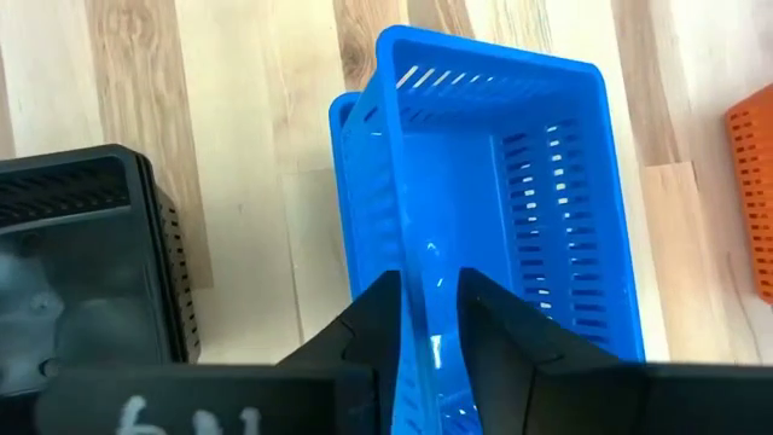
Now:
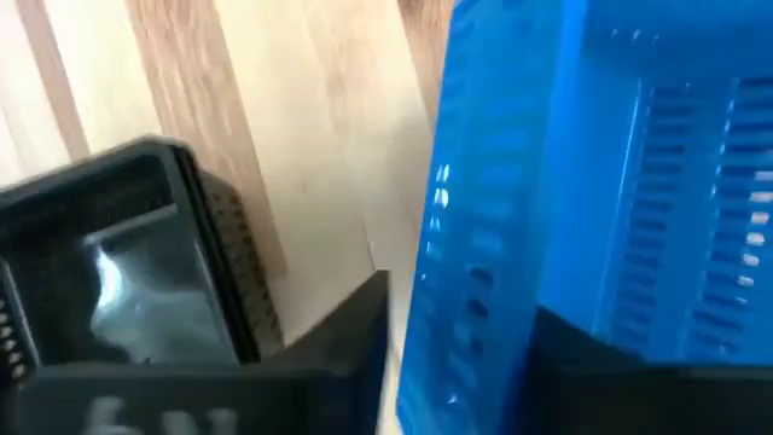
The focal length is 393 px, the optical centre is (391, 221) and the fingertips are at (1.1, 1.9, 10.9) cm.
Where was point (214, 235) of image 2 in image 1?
[161, 240]
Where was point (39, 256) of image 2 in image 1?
out of view
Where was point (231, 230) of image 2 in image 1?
[170, 237]
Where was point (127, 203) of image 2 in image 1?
[75, 199]
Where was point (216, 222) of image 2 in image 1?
[162, 229]
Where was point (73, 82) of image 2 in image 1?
[8, 77]
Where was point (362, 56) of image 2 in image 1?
[309, 106]
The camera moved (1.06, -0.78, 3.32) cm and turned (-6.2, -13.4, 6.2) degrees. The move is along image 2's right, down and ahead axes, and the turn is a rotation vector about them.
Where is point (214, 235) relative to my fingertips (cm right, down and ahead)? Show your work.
Match in image 1: (161, 240)
Lens distortion: small
Corrected for the turn = (161, 240) rotated by (6.2, 13.4, -6.2) degrees = (272, 215)
Shift in x = 272 - 214 = 58 px
Pixels from centre = 272 - 391 = -119 px
Depth = (focal length × move right - pixels from centre × move ahead) / shift = (393 × 1.06 - (-119) × 3.32) / 58 = (416.58 - (-395.08)) / 58 = 811.66 / 58 = 14.0 cm
Right of the camera = (x - centre x) × depth / focal length = (214 - 391) × 14.0 / 393 = -6.3 cm
Down from the camera = (y - centre y) × depth / focal length = (235 - 221) × 14.0 / 393 = 0.5 cm
From the fingertips = (right, down, depth) - fingertips = (-6.3, 0.5, 14.0) - (1.1, 1.9, 10.9) = (-7.4, -1.4, 3.1) cm
Would the fingertips close on that exact spot? no
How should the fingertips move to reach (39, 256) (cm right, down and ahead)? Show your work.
Match in image 1: out of view, so can't triangulate
Estimated depth ≈ 19.9 cm
Right of the camera ≈ -18.1 cm
Down from the camera ≈ 1.8 cm
From the fingertips = (right, down, depth) - fingertips = (-18.1, 1.8, 19.9) - (1.1, 1.9, 10.9) = (-19.2, -0.1, 9.0) cm
Would the fingertips close on that exact spot? no
